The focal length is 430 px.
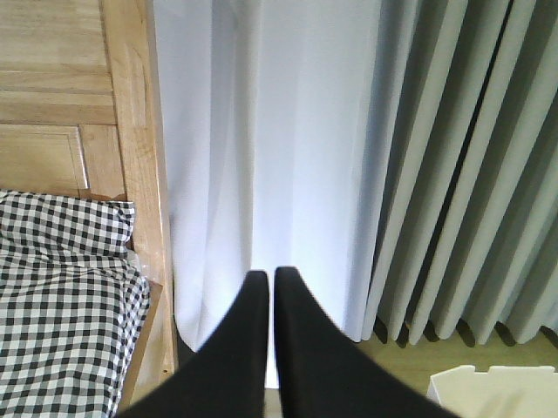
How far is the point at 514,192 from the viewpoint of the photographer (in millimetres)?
1137

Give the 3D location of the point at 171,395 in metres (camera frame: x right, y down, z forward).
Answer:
(-0.014, 0.030, 0.064)

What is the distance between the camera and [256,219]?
88.1 centimetres

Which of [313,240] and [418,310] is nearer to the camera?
[313,240]

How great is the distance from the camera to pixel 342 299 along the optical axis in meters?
1.01

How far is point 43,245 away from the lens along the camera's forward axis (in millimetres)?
749

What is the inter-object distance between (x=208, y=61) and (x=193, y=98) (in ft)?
0.26

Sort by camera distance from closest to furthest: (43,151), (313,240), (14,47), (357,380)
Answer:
(357,380), (14,47), (43,151), (313,240)

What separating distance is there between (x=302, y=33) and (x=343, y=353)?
781 mm

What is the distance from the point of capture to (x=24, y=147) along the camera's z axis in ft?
2.48

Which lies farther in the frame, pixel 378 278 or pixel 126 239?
pixel 378 278

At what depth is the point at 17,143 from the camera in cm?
75.3

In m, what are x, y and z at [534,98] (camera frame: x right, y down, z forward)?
(0.575, -0.201, 0.944)

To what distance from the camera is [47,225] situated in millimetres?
757

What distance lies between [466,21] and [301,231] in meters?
0.55

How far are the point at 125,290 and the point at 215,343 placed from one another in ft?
2.32

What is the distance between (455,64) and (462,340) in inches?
34.23

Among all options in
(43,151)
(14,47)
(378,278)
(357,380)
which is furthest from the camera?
(378,278)

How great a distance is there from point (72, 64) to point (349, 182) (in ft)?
1.82

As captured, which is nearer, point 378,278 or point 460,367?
point 460,367

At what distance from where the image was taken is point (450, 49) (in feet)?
2.89

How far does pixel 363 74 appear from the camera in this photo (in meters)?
0.82

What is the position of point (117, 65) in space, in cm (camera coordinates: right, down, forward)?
(-24.0, -19.9, 68.7)
